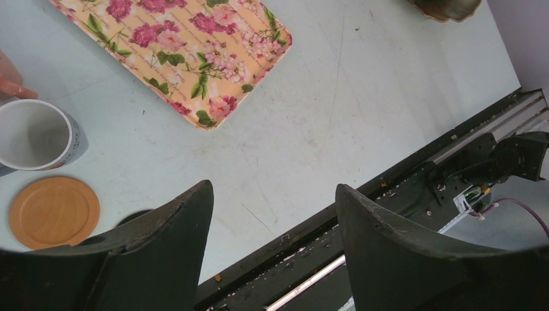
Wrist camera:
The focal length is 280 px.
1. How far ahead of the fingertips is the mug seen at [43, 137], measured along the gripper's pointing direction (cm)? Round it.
about 14 centimetres
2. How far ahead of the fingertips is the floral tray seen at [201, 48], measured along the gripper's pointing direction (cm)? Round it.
about 30 centimetres
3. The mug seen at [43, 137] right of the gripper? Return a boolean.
false
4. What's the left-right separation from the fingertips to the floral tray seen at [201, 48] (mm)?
left: 107 millimetres
